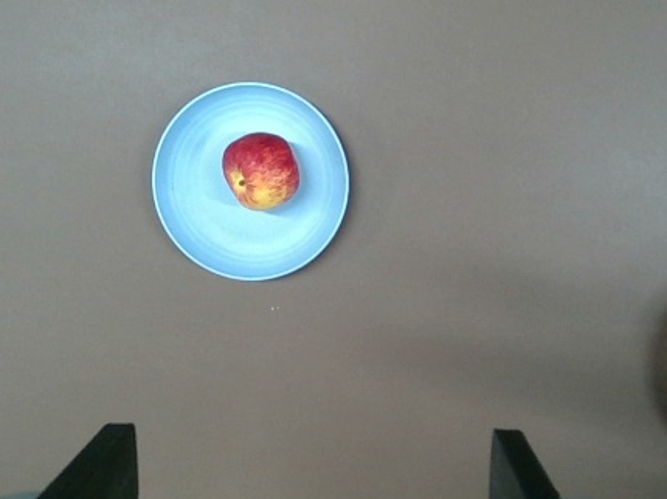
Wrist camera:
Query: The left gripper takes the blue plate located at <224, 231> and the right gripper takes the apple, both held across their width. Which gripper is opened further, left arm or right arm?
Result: left arm
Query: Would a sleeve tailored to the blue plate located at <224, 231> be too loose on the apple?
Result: yes
